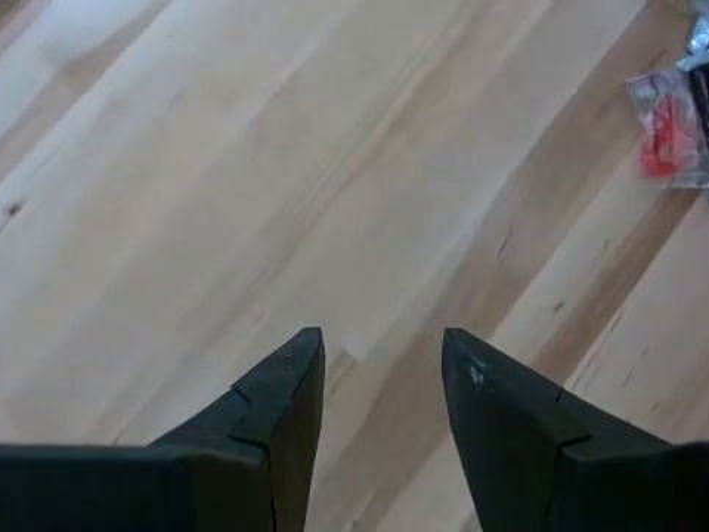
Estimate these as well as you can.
What's the distance to the spot at (53, 383) from the camera position? Reply in plain English.
25 cm, roughly.

Not the pixel distance, the real one: how far is the spot at (463, 56) from the spot at (112, 228)? Reply in plain English.
roughly 22 cm

Say the depth of the spot at (380, 195). Reply in plain English.
Around 27 cm.

What distance separates the spot at (92, 40) from the camera? Reply in plain English.
The camera is 28 cm from the spot at (92, 40).

The spot at (463, 56) is how far from the camera? Reply in plain English.
Somewhere near 28 cm.

If I'm looking through this camera, how far away is the spot at (112, 228)? Reply in plain English.
26 cm, roughly.

How far is the spot at (380, 195) away from the spot at (660, 210)? Reply in plain English.
I'd say 15 cm.

For the log: distance between the spot at (92, 40) and the spot at (616, 86)? Reply in plain English.
Best guess: 31 cm.

